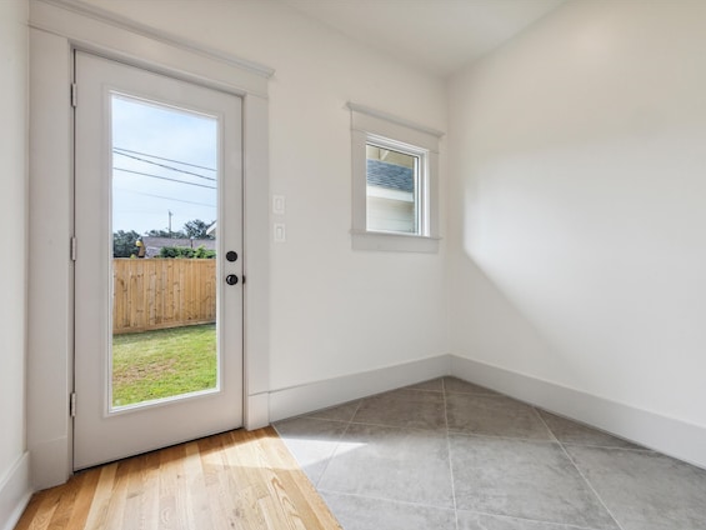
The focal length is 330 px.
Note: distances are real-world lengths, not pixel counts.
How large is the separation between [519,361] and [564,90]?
1.91m

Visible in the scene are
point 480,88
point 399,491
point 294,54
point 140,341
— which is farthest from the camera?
point 480,88

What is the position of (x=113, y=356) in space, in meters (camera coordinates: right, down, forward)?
(-1.20, 0.46, 1.70)

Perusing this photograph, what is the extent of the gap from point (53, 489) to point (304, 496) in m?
1.12

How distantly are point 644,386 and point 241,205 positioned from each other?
8.31 feet

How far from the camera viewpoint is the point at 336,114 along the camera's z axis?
2361 millimetres

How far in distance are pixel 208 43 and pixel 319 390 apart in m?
2.24

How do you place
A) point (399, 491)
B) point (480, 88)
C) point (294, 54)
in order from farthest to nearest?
point (480, 88) > point (294, 54) > point (399, 491)

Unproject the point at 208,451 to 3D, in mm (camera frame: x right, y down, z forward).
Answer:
(-764, 993, 1771)

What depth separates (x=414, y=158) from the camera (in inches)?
114

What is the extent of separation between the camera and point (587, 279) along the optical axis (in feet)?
6.52

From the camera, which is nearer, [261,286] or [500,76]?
[261,286]

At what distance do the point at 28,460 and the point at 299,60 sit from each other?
255 cm

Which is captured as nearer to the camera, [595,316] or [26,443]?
[26,443]

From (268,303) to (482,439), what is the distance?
150 cm

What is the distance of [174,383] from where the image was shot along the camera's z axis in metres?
1.84

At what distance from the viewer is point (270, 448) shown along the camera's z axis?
5.89 ft

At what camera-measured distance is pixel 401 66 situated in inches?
106

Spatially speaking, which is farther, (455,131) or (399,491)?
(455,131)

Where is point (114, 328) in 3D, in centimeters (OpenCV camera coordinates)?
(-120, 32, 171)

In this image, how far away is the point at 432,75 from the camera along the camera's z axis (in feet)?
9.49

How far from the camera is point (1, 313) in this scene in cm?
129

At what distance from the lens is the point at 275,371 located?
6.90 ft
